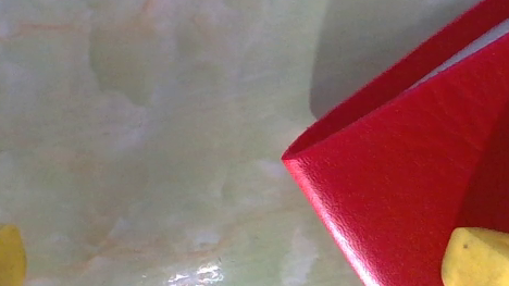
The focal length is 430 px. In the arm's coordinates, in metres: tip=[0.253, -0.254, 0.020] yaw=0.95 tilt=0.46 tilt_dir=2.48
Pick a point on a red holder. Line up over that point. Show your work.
Red holder: at (472, 147)
Where the gripper would land: (233, 208)
Offset right in the image ≈ 0.050 m
Offset up in the image ≈ 0.018 m
Image right, in the arm's axes = (cos(yaw), sin(yaw)) = (cos(0.95), sin(0.95)) = (0.582, 0.813)
Image up, in the arm's axes = (-sin(yaw), cos(yaw)) = (-0.813, 0.582)
Move = offset right · image right + offset up · image up = 0.050 · (0.582, 0.813) + 0.018 · (-0.813, 0.582) = (0.014, 0.051) m
New position = tip + move = (0.253, -0.254) + (0.014, 0.051) = (0.267, -0.203) m
Length of the move = √(0.014² + 0.051²) = 0.053 m
Lined up already (within 0.02 m)? 0.053 ≥ 0.02, so no
